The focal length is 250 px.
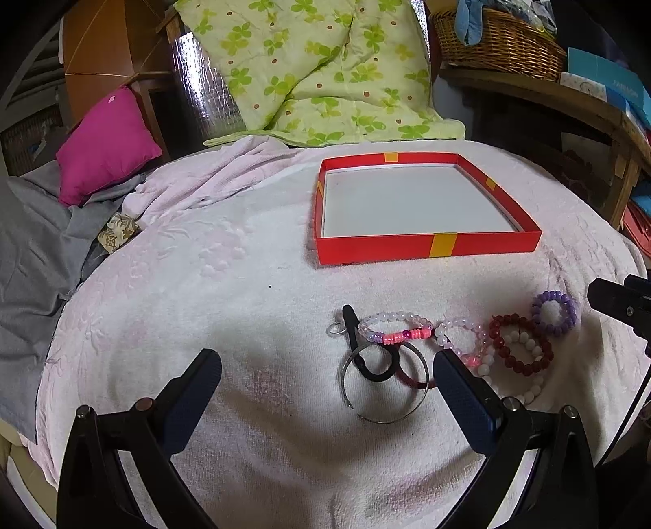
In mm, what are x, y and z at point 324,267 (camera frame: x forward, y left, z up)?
(264, 1, 13)

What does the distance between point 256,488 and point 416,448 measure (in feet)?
0.366

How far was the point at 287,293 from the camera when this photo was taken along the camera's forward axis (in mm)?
246

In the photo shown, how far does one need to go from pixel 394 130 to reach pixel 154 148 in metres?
0.719

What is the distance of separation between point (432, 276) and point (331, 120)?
683 mm

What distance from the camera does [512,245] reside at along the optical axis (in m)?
0.221

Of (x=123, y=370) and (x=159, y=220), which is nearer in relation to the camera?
(x=123, y=370)

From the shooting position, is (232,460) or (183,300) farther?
(183,300)

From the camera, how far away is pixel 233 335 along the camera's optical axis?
0.705 ft

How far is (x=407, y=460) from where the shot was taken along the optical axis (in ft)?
0.408

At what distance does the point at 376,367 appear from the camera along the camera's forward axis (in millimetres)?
176

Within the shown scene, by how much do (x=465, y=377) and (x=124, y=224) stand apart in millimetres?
696

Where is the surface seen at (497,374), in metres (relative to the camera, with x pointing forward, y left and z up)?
(0.147, -0.131, -0.072)

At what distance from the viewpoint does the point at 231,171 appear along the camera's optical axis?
1.610ft

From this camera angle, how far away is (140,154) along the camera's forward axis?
20.49 inches

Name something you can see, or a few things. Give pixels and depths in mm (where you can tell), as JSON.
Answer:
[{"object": "silver bangle", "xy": [382, 420]}, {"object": "magenta cushion", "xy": [106, 142]}, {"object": "purple bracelet", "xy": [553, 325]}, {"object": "black hair tie", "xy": [352, 339]}, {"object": "pink-and-white bead bracelet", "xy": [396, 325]}, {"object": "green floral quilt", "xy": [317, 73], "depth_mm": 660}]

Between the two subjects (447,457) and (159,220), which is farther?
(159,220)

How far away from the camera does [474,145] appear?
0.545 meters
